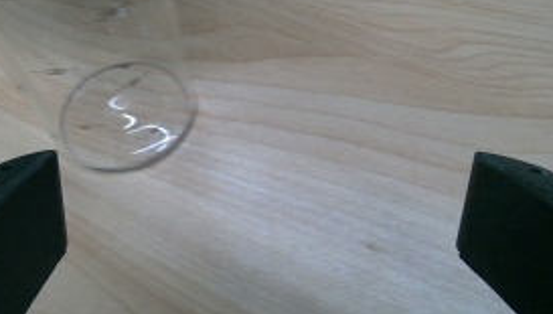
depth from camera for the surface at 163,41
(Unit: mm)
195
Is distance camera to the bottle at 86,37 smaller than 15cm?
Nope.
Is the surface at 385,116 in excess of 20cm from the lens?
Nope.
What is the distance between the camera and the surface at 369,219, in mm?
150
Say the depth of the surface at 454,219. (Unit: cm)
15
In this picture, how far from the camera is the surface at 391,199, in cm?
15
